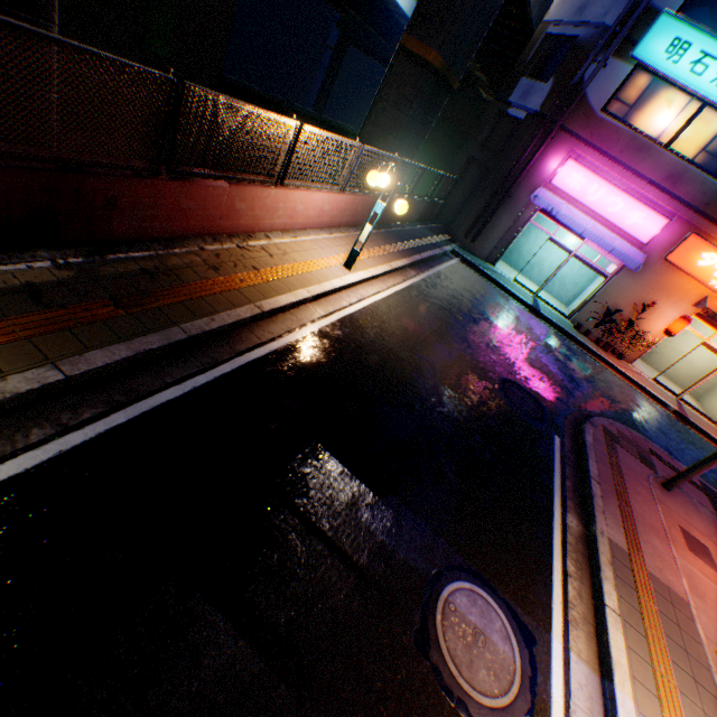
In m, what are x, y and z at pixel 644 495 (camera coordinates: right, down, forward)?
(5.96, 2.86, 7.47)

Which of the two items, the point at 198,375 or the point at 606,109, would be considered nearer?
the point at 198,375

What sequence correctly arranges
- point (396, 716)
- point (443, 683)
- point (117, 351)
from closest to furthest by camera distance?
point (396, 716) → point (443, 683) → point (117, 351)

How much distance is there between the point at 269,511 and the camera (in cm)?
364

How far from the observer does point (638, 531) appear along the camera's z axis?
20.7 ft

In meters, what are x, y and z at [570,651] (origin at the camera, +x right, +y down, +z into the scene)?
(2.45, 3.38, 4.14)

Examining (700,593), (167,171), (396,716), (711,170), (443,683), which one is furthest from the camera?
(711,170)

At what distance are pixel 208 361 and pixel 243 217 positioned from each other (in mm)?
3529

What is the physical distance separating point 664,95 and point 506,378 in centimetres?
1328

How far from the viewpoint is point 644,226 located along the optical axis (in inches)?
560

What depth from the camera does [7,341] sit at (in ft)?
11.1

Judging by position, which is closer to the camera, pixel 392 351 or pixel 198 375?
pixel 198 375

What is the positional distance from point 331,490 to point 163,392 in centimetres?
221

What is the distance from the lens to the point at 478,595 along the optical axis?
410 centimetres

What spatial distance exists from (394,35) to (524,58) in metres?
34.8

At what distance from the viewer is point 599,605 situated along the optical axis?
185 inches

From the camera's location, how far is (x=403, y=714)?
2951 mm

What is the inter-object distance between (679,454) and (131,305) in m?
14.9

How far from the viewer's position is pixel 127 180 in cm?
467

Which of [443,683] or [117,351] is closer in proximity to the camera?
[443,683]

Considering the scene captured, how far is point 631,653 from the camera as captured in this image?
4273 millimetres

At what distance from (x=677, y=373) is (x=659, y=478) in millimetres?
13206

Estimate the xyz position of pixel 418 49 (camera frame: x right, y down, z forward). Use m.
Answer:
(1.97, -10.13, 11.77)
